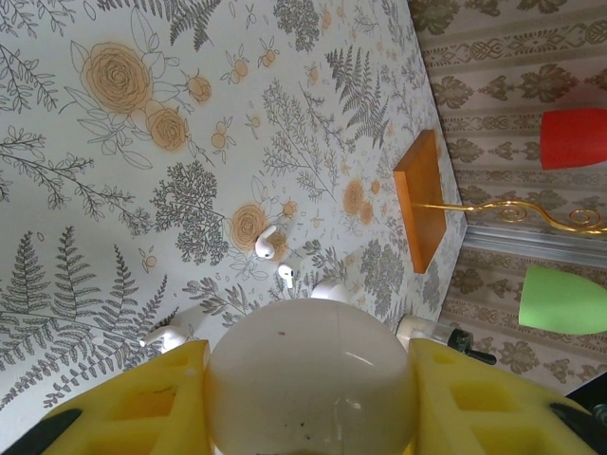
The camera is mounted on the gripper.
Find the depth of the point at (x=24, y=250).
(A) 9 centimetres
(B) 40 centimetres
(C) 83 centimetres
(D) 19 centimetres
D
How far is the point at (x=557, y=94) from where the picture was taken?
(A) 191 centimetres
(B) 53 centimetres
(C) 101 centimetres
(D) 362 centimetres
B
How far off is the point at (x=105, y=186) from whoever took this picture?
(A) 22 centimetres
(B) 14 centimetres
A
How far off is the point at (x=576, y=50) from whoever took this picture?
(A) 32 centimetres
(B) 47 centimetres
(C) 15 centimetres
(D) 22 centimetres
B
